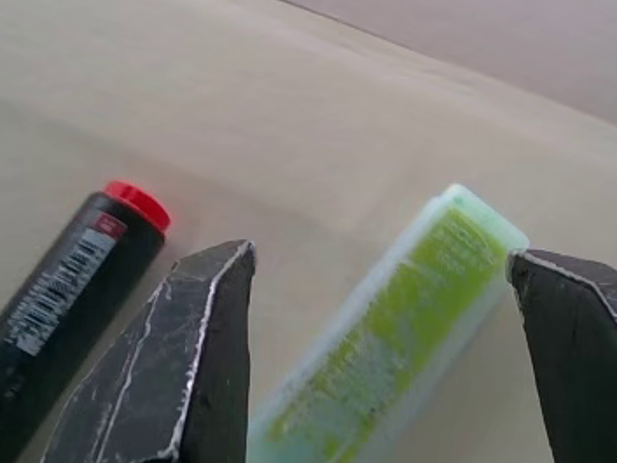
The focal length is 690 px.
(1) Quick check: how far is the surface at (189, 367) from the surface at (502, 234)? In cm, please.
Solution: 9.9 cm
(2) Please identify which of the surface at (189, 367) and the surface at (256, 226) is nearest the camera.
Solution: The surface at (189, 367)
(3) Estimate depth: the surface at (502, 234). In cm, please.
Solution: 14.8 cm
(4) Camera-to-surface at (231, 219) range? In cm, please.
Solution: 16.3 cm
